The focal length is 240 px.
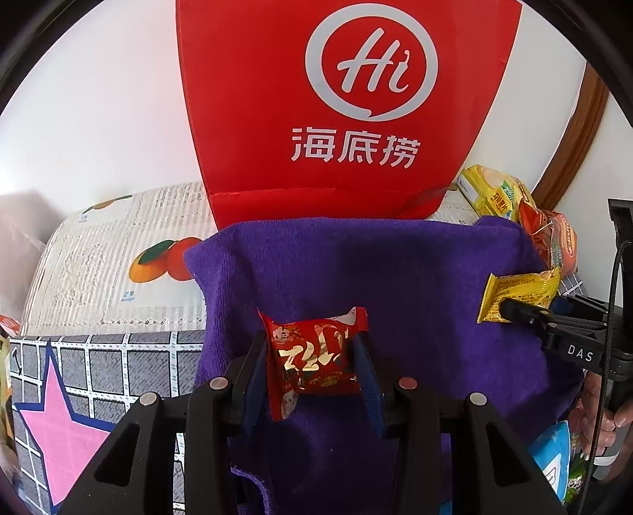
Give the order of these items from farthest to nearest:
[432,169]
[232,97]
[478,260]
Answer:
1. [478,260]
2. [432,169]
3. [232,97]

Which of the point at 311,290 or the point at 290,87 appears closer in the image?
the point at 290,87

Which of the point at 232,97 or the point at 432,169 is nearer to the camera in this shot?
the point at 232,97

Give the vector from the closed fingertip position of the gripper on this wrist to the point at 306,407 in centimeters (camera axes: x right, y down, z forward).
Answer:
(-0.4, 4.8, 0.6)

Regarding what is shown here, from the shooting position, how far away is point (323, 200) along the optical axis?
0.631 ft

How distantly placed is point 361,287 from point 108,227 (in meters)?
0.285

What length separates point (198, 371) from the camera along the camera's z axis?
11.8 cm

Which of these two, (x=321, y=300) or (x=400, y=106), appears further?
(x=321, y=300)

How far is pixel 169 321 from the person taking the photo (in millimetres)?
162

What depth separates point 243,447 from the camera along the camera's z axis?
0.307ft

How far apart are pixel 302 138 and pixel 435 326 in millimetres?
174

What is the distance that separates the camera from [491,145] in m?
0.287

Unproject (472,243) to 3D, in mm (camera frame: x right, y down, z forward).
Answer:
(165, -33, 209)

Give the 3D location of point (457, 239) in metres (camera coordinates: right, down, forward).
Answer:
(0.140, -0.035, 0.204)

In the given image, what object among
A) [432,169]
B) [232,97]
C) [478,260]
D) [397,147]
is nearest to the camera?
[232,97]

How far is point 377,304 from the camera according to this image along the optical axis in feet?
0.598

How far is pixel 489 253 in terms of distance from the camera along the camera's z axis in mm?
216

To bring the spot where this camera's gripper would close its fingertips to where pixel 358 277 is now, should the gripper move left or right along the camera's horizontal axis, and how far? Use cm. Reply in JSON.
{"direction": "right", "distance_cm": 3.6}

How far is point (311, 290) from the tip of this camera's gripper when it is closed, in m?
0.054

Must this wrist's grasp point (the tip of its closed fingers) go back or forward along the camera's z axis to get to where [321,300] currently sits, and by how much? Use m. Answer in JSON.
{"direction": "forward", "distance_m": 0.047}

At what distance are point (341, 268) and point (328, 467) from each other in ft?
0.470

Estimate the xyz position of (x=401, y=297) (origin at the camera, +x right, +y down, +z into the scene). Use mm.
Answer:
(72, 18, 188)

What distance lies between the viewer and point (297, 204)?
191 mm

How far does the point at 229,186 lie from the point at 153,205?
137mm

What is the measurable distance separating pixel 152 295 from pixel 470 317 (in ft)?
0.914

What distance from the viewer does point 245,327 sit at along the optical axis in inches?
5.69

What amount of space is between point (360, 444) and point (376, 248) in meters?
0.146
